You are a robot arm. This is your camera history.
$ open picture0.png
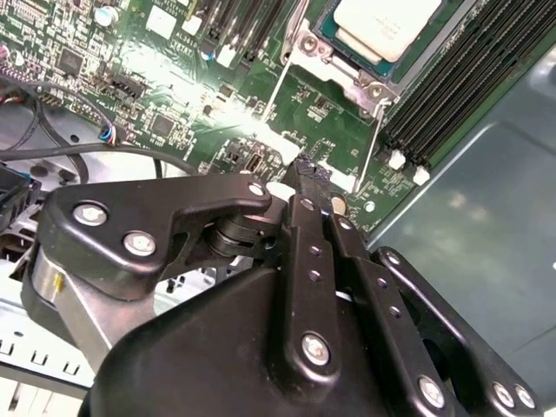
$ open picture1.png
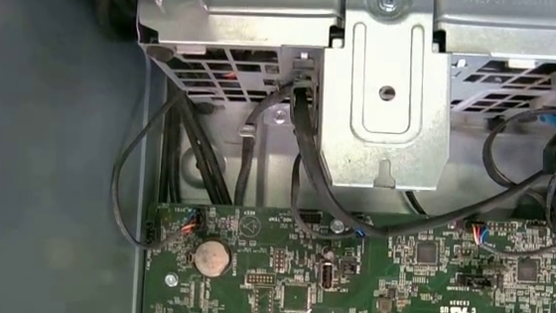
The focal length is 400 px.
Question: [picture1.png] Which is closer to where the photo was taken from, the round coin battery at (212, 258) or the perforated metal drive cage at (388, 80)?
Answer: Going with the perforated metal drive cage.

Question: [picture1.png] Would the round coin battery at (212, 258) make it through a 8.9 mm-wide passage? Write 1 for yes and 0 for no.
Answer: 0

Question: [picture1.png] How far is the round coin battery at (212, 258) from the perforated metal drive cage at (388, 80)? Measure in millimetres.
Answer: Just about 135 mm.

